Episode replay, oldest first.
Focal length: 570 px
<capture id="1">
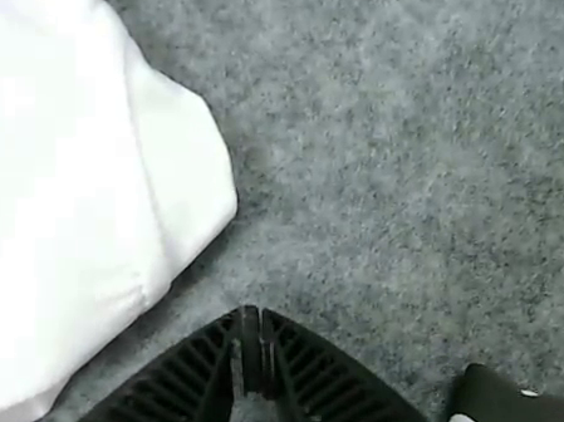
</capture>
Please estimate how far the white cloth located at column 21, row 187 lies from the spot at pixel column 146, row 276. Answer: Close to 0.037 meters.
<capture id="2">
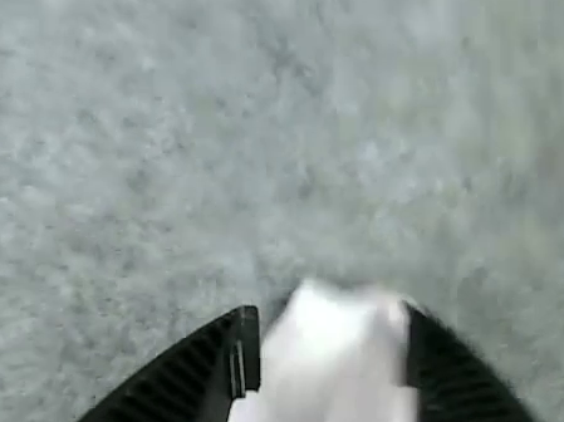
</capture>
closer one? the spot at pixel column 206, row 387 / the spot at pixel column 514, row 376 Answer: The spot at pixel column 206, row 387, by the look of it.
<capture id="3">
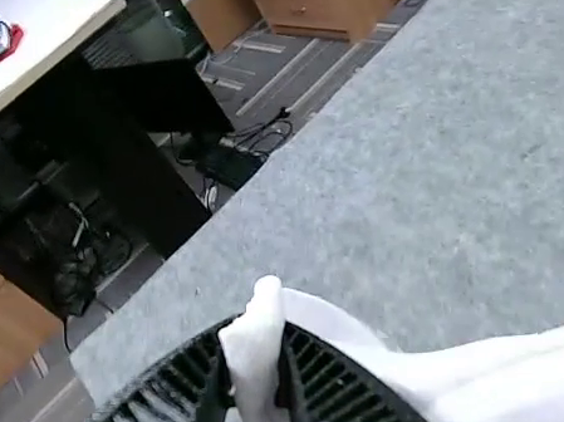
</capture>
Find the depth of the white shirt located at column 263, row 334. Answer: 0.121 meters, roughly.
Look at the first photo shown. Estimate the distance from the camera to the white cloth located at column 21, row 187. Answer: It's roughly 0.136 meters from the lens.
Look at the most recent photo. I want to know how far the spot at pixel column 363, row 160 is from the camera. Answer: 0.526 meters from the camera.
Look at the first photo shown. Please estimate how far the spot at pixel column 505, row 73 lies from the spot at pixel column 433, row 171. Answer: Close to 0.036 meters.
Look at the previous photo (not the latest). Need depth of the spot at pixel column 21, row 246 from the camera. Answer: Looks like 0.142 meters.
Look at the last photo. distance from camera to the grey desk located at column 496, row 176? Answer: The grey desk located at column 496, row 176 sits about 0.432 meters away.
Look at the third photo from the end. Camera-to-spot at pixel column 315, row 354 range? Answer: The camera is 0.113 meters from the spot at pixel column 315, row 354.
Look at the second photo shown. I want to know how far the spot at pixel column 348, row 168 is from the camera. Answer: Roughly 0.148 meters.
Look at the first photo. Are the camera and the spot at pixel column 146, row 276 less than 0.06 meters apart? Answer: no
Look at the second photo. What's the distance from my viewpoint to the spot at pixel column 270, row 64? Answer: Around 0.134 meters.
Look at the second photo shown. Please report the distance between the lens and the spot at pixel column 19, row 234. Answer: Roughly 0.141 meters from the viewpoint.
